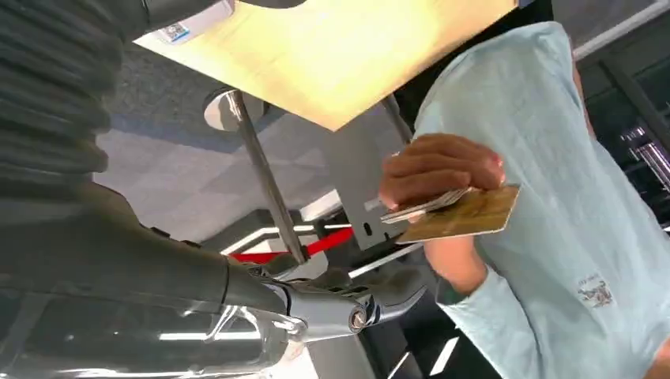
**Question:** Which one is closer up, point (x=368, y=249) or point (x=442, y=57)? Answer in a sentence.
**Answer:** Out of point (x=368, y=249) and point (x=442, y=57), closest to the camera is point (x=442, y=57).

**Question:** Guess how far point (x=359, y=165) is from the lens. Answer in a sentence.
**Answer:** The depth at point (x=359, y=165) is 48.1 inches.

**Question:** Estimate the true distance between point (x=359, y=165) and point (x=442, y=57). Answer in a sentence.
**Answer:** The distance of point (x=359, y=165) from point (x=442, y=57) is about 22.8 inches.

